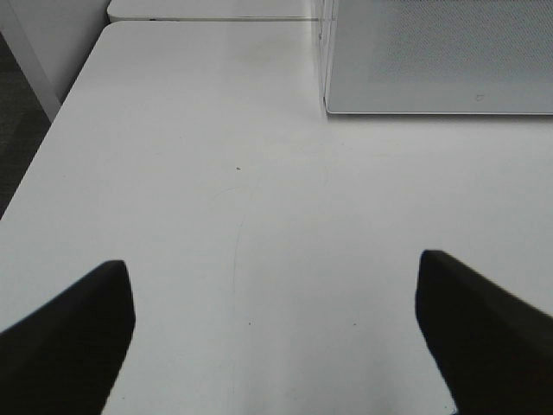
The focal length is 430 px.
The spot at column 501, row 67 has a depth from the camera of 0.469 meters.
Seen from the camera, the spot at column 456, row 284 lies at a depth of 0.099 meters.
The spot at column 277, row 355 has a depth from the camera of 0.353 meters.
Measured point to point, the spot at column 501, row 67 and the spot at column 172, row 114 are 0.394 meters apart.
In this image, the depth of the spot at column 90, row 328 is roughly 0.096 meters.
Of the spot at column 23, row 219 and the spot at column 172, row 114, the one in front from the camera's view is the spot at column 23, row 219.
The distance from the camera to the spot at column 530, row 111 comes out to 0.517 meters.
